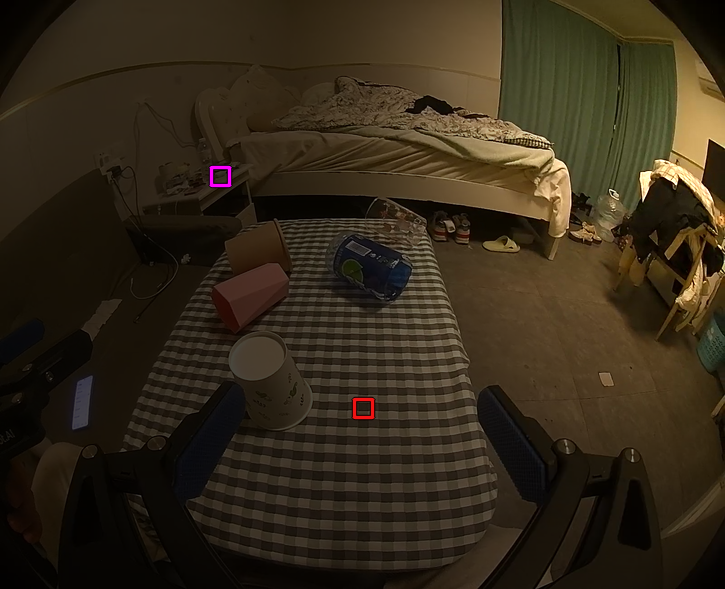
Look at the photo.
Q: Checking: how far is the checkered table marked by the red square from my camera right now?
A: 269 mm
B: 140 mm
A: A
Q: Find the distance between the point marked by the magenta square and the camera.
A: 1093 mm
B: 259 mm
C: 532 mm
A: A
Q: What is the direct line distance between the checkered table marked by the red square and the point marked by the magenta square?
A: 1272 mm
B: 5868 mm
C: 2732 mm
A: A
